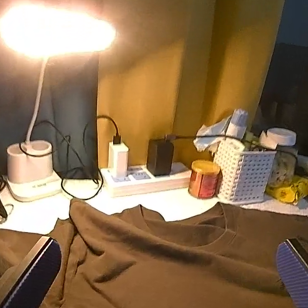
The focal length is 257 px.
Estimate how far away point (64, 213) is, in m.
0.397
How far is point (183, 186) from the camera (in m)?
0.536
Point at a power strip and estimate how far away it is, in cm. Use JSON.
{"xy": [146, 180], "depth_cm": 49.5}
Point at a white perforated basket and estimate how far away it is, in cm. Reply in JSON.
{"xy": [244, 175], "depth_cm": 47.3}
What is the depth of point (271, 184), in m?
0.520
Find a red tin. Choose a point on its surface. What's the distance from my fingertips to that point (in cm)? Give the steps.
Where the fingertips would meet: at (169, 234), depth ≈ 13.1 cm
Red tin: at (203, 180), depth ≈ 49.3 cm
Forward = object depth - fingertip depth = 49.3 - 13.1 = 36.2 cm
Right of the fingertips ≈ 6.7 cm
Down from the fingertips ≈ -1.0 cm
Distance = √(forward² + right² + down²) = √(36.2² + 6.7² + (-1.0)²) = 36.8 cm
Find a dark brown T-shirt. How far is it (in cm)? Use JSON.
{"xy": [163, 292], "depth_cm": 28.6}
